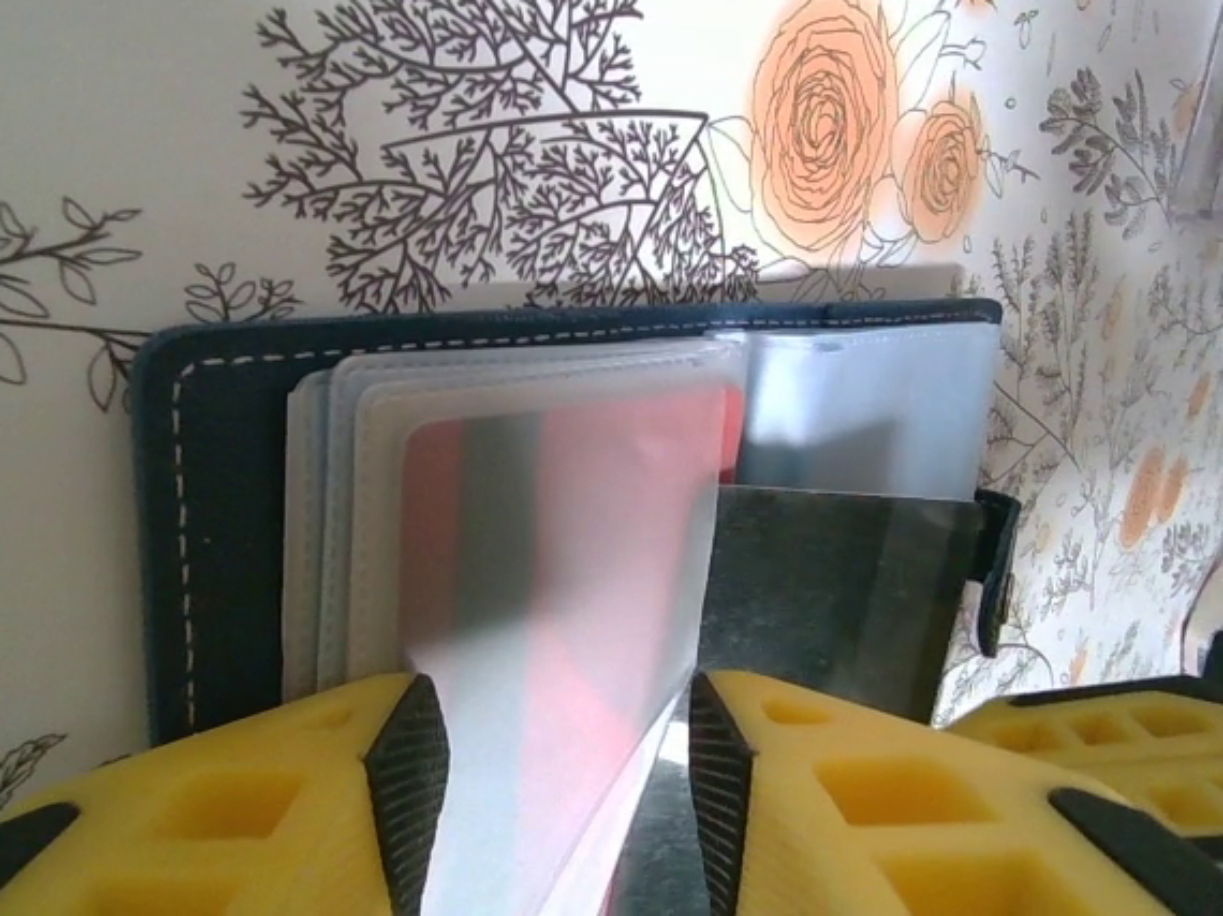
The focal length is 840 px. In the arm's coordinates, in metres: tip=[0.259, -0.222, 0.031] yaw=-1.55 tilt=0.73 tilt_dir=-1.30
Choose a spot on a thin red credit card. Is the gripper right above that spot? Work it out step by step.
Thin red credit card: at (601, 530)
Going straight down, the gripper lands at: (503, 668)
Offset right in the picture ≈ 0.017 m
Offset up in the picture ≈ 0.013 m
Picture right, in the arm's axes = (cos(yaw), sin(yaw)) = (cos(-1.55), sin(-1.55)) = (0.021, -1.000)
Picture up, in the arm's axes = (-sin(yaw), cos(yaw)) = (1.000, 0.021)
Move = offset right × picture right + offset up × picture up = 0.017 × (0.021, -1.000) + 0.013 × (1.000, 0.021) = (0.013, -0.017) m
New position = tip + move = (0.259, -0.222) + (0.013, -0.017) = (0.272, -0.239) m
Length of the move = √(0.013² + (-0.017)²) = 0.021 m
Lined up (within 0.02 m)? 0.021 ≥ 0.02, so no
